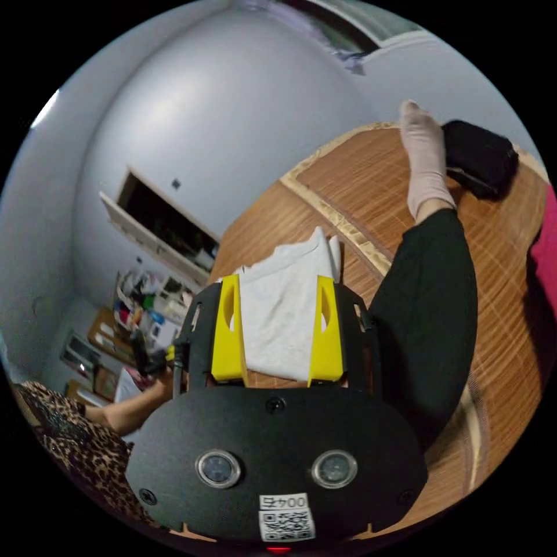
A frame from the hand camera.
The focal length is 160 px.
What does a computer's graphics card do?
It processes and renders the images shown on the display.
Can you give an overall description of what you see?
This is a wide fisheye view of a room with pale walls, with a black and yellow gripper over a white cloth on a brown wood-patterned surface. A person's leg in dark trousers stretches out on the right, near a black object. On the left there is a leopard-print fabric beside a bare limb, with a cluttered area behind it.
Which is closer to where the photo was taken from, pixel 248,151 or the point at 284,313? Format: JSON
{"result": "point at 284,313"}
is the point at 360,191 behind pixel 249,180 depth-wise
Format: JSON
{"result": false}
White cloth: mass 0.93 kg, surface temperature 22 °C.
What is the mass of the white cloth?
0.93 kg
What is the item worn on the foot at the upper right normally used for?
It is a sock, used to cover the foot and keep it warm and comfortable.
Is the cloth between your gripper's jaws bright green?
No, it's white.
Distance from camera to the point at 145,302: does it exceed 4 feet? Format: JSON
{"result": true}
